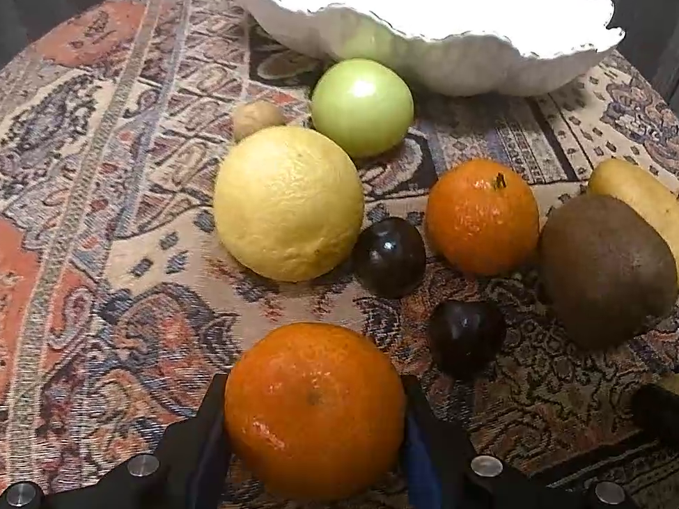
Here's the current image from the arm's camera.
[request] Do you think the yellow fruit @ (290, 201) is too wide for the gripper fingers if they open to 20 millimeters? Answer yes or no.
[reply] Yes.
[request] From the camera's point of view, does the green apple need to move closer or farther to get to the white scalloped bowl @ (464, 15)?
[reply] Farther.
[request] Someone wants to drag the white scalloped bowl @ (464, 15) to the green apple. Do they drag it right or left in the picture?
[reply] Left.
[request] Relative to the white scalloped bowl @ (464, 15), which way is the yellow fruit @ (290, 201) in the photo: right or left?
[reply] Left.
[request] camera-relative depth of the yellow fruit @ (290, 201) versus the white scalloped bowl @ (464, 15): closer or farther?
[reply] Closer.
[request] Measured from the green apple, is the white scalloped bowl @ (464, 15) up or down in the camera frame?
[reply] Up.
